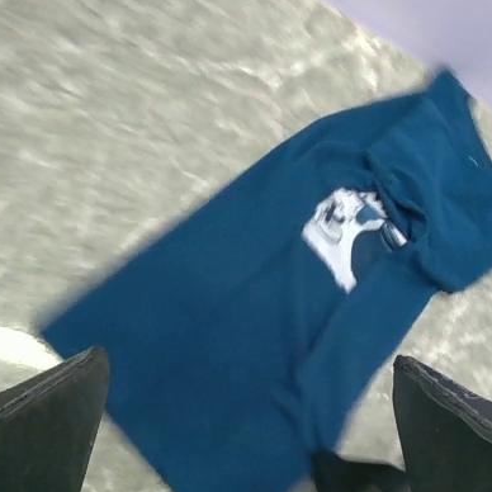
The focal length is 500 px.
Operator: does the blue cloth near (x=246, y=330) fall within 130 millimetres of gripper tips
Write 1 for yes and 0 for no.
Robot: 0
